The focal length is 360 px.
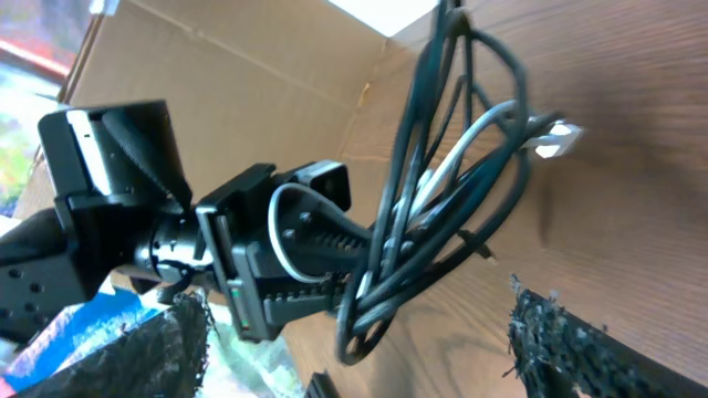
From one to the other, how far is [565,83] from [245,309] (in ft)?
1.237

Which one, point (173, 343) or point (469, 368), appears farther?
point (469, 368)

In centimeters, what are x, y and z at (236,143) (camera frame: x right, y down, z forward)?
(-27.5, -13.0, 86.2)

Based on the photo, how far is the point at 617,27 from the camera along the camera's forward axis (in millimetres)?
339

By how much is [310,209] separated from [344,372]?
0.420 metres

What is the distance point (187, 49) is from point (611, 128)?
813 mm

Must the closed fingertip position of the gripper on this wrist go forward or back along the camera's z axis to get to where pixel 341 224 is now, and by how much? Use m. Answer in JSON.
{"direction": "forward", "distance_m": 0.120}

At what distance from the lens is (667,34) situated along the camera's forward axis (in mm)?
295

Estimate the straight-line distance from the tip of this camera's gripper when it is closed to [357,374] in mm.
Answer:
477

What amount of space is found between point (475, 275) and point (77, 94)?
0.846 meters

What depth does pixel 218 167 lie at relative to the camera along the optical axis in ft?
2.812

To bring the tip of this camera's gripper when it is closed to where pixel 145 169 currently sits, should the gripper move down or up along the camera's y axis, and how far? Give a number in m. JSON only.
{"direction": "up", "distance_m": 0.051}

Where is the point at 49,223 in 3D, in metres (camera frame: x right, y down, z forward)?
(-0.187, 0.017, 0.220)

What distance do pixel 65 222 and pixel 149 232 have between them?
0.046 meters

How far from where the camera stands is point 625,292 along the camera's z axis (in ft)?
0.836

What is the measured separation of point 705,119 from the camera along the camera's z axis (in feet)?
0.821

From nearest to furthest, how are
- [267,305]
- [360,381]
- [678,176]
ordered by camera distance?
[267,305] < [678,176] < [360,381]

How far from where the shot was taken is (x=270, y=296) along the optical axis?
0.658 feet

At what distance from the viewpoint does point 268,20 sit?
842mm

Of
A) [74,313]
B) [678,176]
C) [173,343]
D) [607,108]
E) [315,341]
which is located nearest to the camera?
[173,343]

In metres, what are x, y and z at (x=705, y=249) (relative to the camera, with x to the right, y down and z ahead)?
(0.224, 0.033, 0.225)

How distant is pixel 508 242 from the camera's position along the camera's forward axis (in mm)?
363

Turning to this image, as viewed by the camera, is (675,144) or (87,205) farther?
(675,144)

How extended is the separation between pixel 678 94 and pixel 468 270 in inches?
9.32

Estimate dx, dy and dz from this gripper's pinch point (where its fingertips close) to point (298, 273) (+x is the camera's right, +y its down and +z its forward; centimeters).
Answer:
(-2.7, 0.5, 9.2)

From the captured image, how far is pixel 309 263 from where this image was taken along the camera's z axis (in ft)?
0.621

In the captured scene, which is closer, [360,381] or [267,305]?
[267,305]
